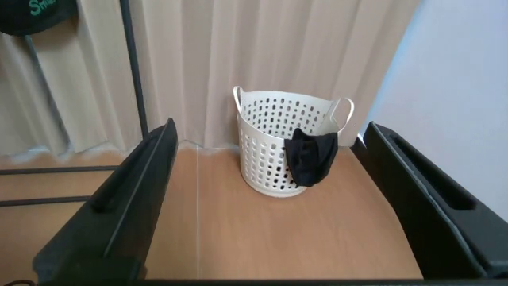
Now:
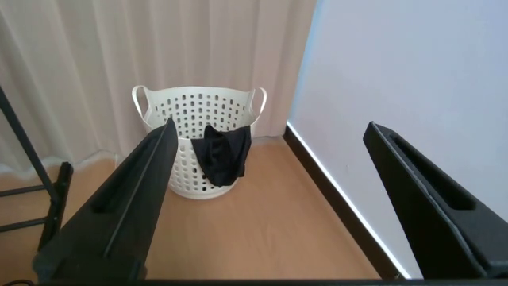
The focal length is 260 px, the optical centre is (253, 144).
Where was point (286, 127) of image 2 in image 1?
[356, 138]
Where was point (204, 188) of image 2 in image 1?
[282, 187]
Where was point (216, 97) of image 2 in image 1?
[297, 103]
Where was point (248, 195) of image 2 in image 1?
[318, 198]
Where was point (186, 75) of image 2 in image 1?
[273, 80]
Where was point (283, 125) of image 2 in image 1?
[354, 136]
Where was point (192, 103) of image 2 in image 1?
[274, 107]
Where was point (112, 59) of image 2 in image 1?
[216, 61]
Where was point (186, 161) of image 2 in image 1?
[274, 159]
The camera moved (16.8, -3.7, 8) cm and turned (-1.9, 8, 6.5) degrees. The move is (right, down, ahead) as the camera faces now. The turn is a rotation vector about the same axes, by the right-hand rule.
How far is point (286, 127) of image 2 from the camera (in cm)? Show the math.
Match in image 1: (356, 138)
Lens distortion: small
Corrected for the turn = (356, 138) rotated by (1.9, -8, -6.5) degrees = (314, 121)
Parallax in x = 314 - 286 = 28 px
Pixels from centre = 314 - 253 = 61 px
Depth = (focal length * move right - pixels from centre * move ahead) / parallax = (260 * 16.8 - 61 * 8) / 28 = (4368 - 488) / 28 = 3880 / 28 = 138.6 cm
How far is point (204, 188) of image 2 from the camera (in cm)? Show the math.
Match in image 1: (282, 187)
Lens distortion: small
Corrected for the turn = (282, 187) rotated by (1.9, -8, -6.5) degrees = (250, 176)
Parallax in x = 250 - 204 = 46 px
Pixels from centre = 250 - 253 = -3 px
Depth = (focal length * move right - pixels from centre * move ahead) / parallax = (260 * 16.8 - (-3) * 8) / 46 = (4368 - (-24)) / 46 = 4392 / 46 = 95.5 cm
